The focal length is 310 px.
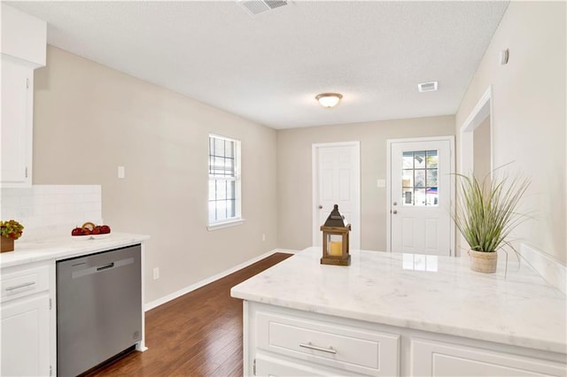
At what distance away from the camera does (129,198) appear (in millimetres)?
3059

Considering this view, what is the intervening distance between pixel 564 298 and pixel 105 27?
9.58ft

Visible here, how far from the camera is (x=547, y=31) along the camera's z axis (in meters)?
1.38

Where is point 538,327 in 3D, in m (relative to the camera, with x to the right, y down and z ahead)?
(0.73, 0.40, 0.88)

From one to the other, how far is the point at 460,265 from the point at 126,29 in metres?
2.58

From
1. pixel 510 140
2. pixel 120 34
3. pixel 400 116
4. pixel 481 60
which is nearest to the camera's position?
pixel 510 140

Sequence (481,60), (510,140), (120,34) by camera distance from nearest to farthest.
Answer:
1. (510,140)
2. (120,34)
3. (481,60)

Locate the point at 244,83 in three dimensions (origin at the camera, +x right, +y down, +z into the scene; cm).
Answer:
(-41, -112, 332)

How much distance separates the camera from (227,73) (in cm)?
302

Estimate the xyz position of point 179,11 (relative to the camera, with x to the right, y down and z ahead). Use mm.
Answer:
(-664, -1133, 1979)

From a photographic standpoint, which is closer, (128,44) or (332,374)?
(332,374)

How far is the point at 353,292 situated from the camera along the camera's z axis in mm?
1180

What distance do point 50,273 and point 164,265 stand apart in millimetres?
1617

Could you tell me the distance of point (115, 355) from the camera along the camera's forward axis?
2273 millimetres

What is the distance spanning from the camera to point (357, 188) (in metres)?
5.40

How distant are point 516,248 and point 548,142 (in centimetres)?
73

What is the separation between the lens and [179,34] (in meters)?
2.28

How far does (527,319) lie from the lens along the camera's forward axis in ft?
3.06

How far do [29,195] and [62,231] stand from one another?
364 mm

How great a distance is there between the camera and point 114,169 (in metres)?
2.93

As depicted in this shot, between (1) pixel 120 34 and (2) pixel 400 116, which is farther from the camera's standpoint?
(2) pixel 400 116

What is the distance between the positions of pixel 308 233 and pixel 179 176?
2.85 m

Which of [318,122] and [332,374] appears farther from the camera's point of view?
[318,122]
